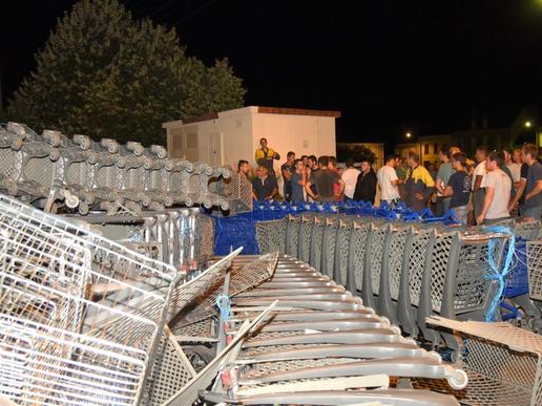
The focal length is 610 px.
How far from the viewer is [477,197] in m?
9.10

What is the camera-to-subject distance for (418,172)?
35.6 ft

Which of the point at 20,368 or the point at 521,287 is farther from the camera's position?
the point at 521,287

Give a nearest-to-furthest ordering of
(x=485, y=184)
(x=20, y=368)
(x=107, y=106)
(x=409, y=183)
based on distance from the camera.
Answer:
(x=20, y=368)
(x=485, y=184)
(x=409, y=183)
(x=107, y=106)

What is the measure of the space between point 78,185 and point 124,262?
1919mm

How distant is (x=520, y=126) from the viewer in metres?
63.4

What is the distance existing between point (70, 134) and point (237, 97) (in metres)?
7.57

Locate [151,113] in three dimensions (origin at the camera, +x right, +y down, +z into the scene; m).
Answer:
(-4.77, -3.59, 24.95)

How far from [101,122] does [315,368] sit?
22.9 metres

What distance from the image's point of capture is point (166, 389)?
3572mm

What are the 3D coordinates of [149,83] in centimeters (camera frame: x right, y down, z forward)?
(-496, -492, 2548)

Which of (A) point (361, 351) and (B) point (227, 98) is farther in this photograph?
(B) point (227, 98)

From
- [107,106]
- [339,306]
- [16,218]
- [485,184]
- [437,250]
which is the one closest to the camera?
[16,218]

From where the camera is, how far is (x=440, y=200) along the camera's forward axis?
37.6ft

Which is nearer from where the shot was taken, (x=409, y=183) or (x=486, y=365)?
(x=486, y=365)

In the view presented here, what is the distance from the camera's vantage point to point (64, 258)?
9.24ft

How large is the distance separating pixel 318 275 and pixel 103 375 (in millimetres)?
2629

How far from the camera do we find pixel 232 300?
4.24 meters

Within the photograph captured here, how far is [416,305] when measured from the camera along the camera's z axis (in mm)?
5356

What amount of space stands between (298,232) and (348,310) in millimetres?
3253

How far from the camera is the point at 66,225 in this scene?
9.37 ft

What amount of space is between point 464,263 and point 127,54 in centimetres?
2260

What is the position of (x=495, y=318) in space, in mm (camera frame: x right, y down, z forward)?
(1941, 1002, 5144)
